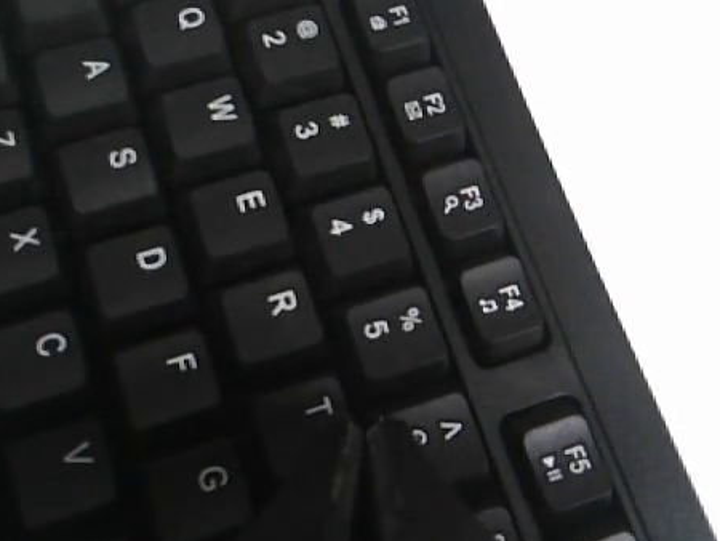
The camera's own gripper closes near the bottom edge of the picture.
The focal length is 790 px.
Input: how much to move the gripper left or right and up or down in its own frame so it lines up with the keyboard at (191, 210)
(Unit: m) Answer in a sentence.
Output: Aligning the claw with the keyboard at (191, 210) in the gripper frame takes 0.029 m left and 0.040 m up.
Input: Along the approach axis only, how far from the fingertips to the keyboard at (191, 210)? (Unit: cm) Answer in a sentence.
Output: Depth-wise, along the approach, the keyboard at (191, 210) lies in front of the fingers by 3.4 cm.
